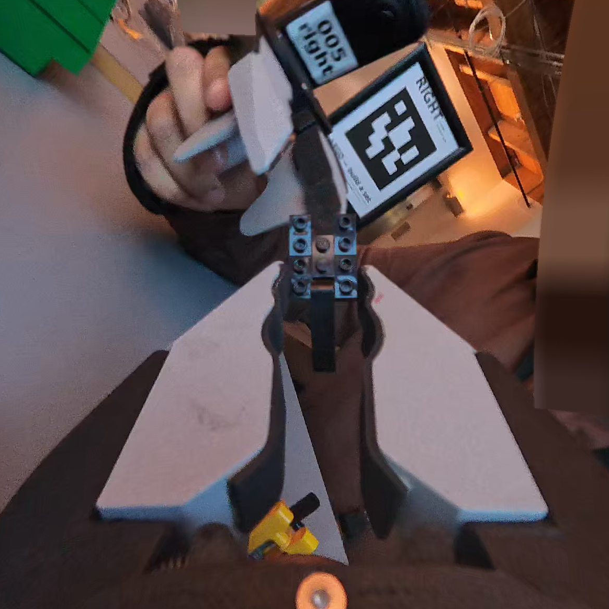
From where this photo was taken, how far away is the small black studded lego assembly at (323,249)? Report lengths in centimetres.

approx. 15.0 centimetres

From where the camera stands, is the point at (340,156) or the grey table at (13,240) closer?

the grey table at (13,240)

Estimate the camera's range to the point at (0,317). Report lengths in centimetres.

approx. 18.3 centimetres

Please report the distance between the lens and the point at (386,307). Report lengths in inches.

approx. 4.2 inches

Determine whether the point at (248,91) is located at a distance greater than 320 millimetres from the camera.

no

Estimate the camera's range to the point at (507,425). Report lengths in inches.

approx. 2.9 inches

